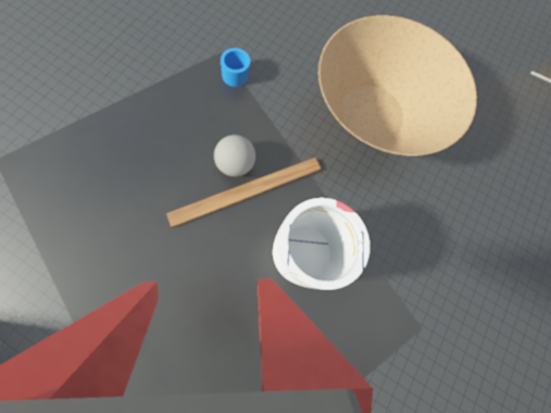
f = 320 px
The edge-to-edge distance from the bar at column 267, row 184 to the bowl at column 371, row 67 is 4.2 cm.
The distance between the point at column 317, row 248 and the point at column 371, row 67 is 20.9 cm.
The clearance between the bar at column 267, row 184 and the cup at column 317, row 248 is 4.0 cm.
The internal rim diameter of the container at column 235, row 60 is 2.5 cm.
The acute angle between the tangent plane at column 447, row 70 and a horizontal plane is 56 deg.
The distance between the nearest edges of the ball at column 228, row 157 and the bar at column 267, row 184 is 1.0 cm.
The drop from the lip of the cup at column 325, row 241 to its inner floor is 7.2 cm.
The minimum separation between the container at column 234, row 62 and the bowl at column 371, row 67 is 7.8 cm.
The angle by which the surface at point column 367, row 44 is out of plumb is 34 deg.
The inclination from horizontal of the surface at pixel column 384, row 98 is 0 deg.
